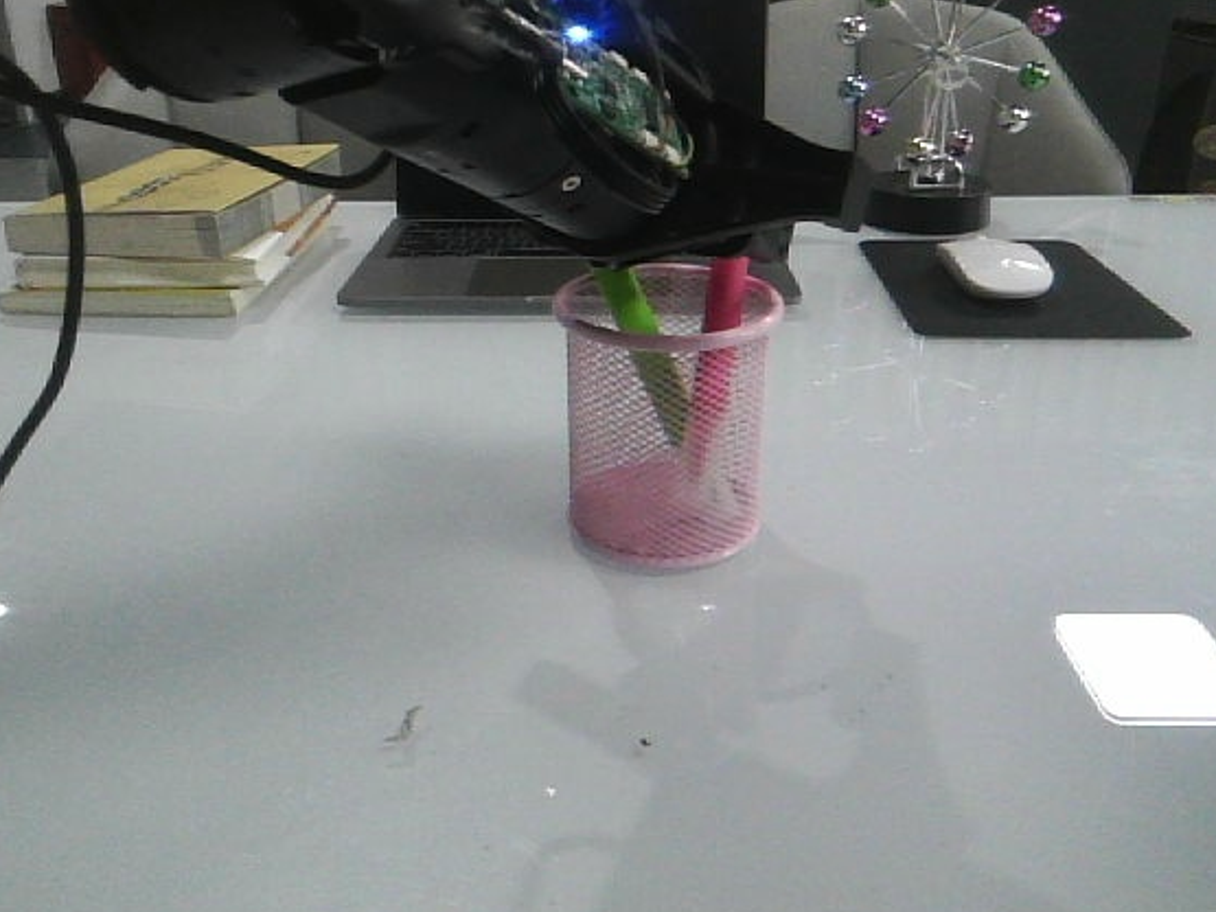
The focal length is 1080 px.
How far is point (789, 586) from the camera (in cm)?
41.9
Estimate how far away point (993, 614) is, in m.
0.400
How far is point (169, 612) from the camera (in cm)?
40.6
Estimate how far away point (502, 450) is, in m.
0.528
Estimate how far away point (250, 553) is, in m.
0.442
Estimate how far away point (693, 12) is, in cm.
85.1
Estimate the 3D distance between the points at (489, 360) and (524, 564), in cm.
22.7
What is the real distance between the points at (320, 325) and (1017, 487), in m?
0.429
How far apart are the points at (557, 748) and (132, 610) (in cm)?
18.0
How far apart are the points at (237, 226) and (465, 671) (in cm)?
42.7
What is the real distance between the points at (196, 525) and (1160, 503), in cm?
41.9
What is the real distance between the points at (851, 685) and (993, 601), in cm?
7.9
